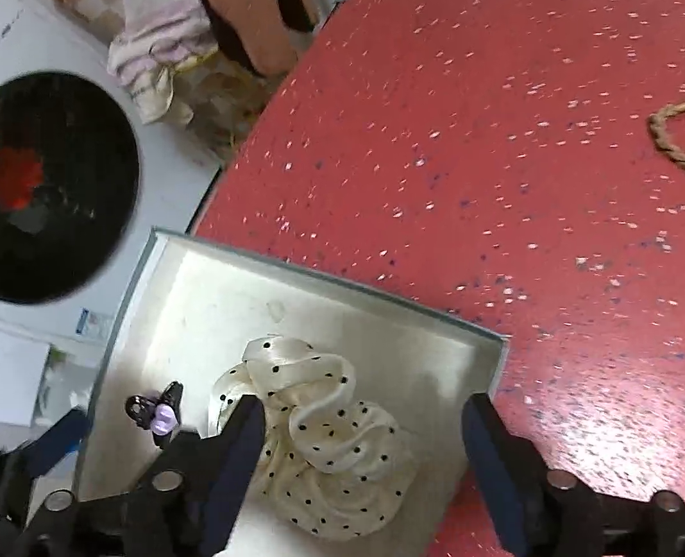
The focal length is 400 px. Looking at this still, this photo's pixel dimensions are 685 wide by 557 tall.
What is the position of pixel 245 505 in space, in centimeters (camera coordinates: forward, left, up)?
(18.2, 5.4, -12.0)

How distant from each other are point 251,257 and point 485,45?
0.686 ft

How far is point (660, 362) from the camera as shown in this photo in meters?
0.13

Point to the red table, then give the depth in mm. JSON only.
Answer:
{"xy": [501, 122], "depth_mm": 202}

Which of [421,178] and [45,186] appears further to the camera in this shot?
[45,186]

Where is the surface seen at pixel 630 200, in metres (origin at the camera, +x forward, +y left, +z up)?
(0.160, -0.147, 0.043)

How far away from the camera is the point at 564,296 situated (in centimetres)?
16.2

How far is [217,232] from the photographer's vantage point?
253 millimetres

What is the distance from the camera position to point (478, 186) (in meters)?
0.20

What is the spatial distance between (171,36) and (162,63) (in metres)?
0.05

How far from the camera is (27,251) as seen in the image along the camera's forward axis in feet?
2.10

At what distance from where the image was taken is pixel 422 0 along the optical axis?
0.862 ft

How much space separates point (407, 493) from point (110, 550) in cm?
13.2

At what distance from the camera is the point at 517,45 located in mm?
216

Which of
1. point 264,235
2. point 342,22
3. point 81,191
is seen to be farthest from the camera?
point 81,191

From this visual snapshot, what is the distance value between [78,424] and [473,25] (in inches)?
15.15

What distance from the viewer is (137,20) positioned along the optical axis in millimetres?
492

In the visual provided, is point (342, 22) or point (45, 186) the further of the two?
point (45, 186)

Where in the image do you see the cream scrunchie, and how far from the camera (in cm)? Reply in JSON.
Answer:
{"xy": [328, 437], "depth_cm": 13.4}
